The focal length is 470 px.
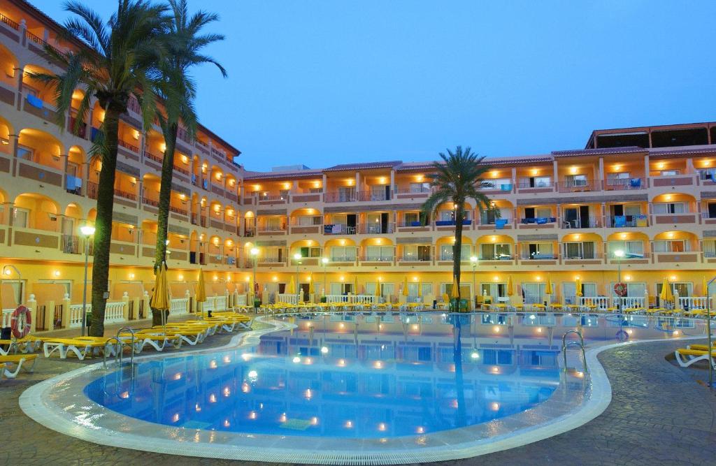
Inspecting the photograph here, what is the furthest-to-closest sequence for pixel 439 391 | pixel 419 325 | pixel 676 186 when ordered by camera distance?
pixel 676 186 → pixel 419 325 → pixel 439 391

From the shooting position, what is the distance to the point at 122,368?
12.1 meters

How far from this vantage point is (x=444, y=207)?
1719 inches

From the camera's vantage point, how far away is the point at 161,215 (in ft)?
70.4

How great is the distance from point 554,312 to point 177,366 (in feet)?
92.8

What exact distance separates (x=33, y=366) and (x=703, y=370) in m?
16.9

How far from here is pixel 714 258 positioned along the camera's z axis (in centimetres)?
3628

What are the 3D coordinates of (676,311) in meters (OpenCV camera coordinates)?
(20.94, 5.15, 30.77)

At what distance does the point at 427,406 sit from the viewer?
29.9ft

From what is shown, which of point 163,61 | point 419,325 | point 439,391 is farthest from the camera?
point 419,325

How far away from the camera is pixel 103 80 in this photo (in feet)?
53.9

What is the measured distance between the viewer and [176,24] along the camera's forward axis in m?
22.3

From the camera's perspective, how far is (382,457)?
19.6 feet

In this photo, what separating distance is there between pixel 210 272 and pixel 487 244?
24.6 metres

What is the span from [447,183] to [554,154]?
11771 millimetres

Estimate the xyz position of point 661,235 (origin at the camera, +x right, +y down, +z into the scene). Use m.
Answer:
(24.90, 0.23, 38.34)

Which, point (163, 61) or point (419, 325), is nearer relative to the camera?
point (163, 61)

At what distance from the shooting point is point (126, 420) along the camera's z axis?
24.6 feet

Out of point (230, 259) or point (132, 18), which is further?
point (230, 259)

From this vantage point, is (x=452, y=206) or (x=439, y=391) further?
(x=452, y=206)

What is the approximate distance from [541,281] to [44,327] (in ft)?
117

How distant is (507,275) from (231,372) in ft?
108

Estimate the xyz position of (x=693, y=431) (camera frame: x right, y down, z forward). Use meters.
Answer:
(4.95, 2.92, 6.89)
